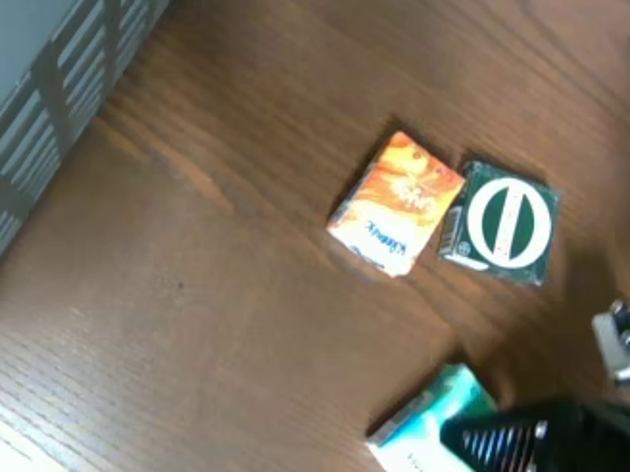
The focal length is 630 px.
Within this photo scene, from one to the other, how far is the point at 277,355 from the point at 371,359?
0.060 m

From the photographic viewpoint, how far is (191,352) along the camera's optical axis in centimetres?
36.8

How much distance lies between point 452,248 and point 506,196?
0.159ft

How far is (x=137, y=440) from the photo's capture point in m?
0.354

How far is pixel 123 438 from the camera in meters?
0.352

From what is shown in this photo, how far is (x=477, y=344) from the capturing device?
416 mm

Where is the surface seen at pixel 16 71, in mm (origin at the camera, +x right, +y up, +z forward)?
(-85, 47, 167)

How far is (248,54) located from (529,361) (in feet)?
0.887

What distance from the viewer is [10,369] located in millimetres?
339

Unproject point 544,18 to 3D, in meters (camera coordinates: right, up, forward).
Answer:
(0.162, 0.155, 0.456)

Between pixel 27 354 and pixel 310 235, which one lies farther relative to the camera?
pixel 310 235

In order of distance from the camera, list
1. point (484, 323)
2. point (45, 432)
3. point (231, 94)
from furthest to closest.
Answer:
point (484, 323) > point (231, 94) > point (45, 432)

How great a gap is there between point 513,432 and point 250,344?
15.2 centimetres

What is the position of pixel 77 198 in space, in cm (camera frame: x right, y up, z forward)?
(-14.1, 2.2, 35.8)

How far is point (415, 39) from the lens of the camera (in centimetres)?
42.8

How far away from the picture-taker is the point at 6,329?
1.117ft

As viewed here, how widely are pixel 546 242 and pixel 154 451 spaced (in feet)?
0.890

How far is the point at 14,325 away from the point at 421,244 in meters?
0.242

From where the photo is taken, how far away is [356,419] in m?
0.390

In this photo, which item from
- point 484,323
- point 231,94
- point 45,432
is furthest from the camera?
point 484,323

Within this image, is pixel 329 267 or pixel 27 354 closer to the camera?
pixel 27 354

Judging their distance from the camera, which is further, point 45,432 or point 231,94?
point 231,94

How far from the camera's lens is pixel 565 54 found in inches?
18.00
